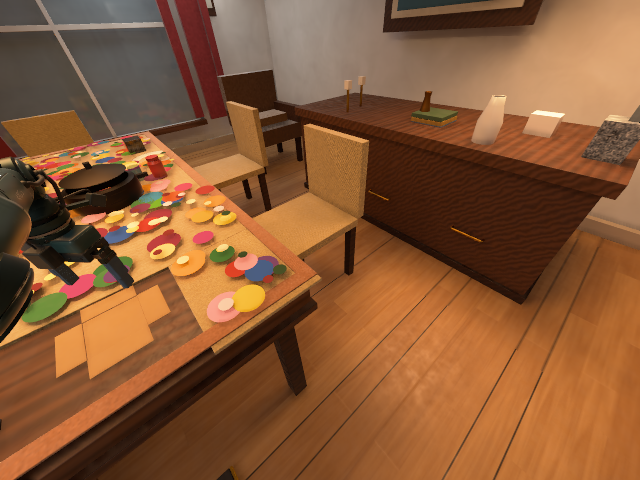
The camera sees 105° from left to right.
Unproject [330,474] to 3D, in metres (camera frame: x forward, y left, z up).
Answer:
(0.997, -0.043, -0.958)

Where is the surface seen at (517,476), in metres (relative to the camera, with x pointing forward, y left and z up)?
(0.968, -0.783, -0.937)

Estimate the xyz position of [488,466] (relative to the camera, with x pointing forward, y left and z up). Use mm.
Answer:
(993, -685, -921)

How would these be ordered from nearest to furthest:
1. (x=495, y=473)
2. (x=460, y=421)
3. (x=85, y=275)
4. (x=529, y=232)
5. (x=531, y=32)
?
(x=85, y=275) → (x=495, y=473) → (x=460, y=421) → (x=529, y=232) → (x=531, y=32)

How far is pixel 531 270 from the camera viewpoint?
4.689 ft

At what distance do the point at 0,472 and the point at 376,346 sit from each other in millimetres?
1321

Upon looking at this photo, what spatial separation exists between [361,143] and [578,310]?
168.3 centimetres

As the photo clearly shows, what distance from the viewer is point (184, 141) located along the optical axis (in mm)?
3877

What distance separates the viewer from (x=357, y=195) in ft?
4.643

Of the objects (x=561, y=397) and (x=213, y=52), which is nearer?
(x=561, y=397)

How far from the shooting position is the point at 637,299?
1.542 m

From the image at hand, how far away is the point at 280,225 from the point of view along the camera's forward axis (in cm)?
149.5

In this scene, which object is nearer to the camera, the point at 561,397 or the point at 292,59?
the point at 561,397

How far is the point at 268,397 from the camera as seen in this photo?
1221mm

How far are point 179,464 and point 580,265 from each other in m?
2.711

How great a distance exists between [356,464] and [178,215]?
51.24 inches

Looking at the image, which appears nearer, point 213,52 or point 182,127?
point 213,52

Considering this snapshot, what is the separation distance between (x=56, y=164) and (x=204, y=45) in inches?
106.07

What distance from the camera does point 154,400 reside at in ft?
1.771

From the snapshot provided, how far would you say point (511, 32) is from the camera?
1.905m

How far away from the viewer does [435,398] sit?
1184 millimetres

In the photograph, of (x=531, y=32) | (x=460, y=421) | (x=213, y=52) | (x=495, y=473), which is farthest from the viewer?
(x=213, y=52)

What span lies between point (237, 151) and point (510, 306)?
3.904 m
